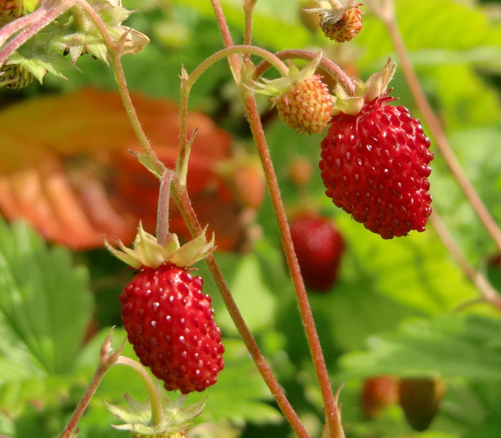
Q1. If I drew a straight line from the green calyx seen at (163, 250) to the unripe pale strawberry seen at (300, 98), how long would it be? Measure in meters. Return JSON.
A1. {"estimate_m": 0.02}

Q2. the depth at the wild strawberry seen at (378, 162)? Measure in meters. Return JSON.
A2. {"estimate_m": 0.13}

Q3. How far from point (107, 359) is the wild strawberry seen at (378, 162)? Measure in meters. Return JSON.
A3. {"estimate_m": 0.04}

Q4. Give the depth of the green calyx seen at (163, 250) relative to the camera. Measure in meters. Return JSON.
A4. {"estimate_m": 0.13}

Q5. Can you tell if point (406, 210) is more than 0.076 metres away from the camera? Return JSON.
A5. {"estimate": true}

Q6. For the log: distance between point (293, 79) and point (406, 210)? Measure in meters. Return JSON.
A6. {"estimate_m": 0.02}

